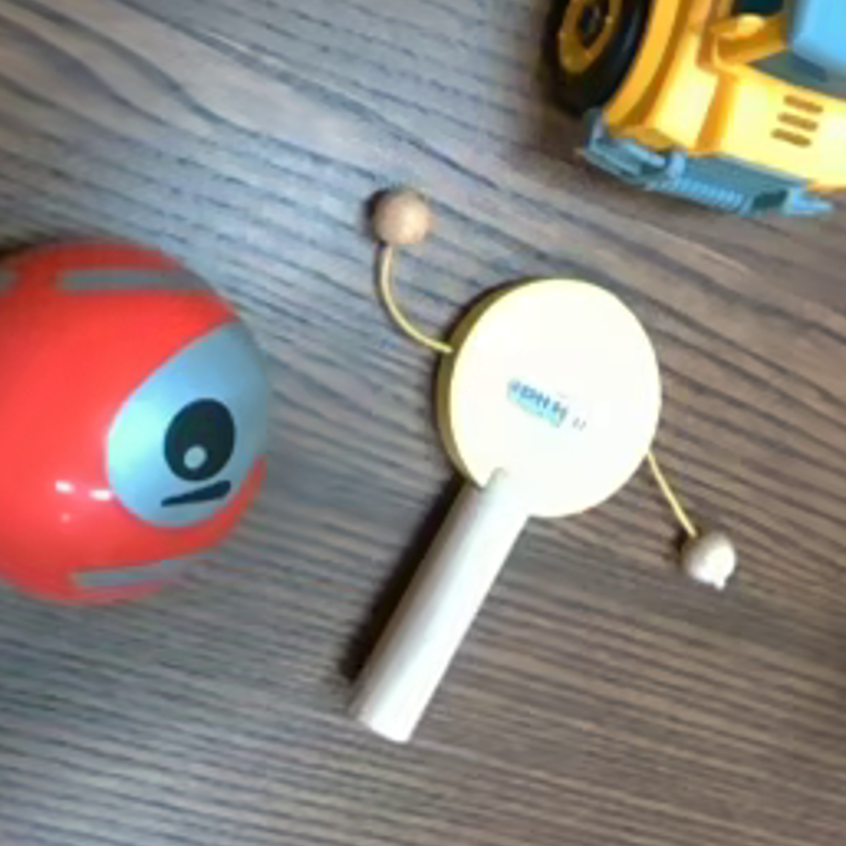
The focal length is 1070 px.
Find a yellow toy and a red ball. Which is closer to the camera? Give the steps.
Yellow toy: at (778, 14), depth ~ 17.6 cm
Red ball: at (90, 390), depth ~ 15.3 cm
Compare the depths: 15.3 < 17.6
Answer: red ball
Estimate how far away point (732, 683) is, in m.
0.260
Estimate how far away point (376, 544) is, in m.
0.230
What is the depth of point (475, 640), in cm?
23.9
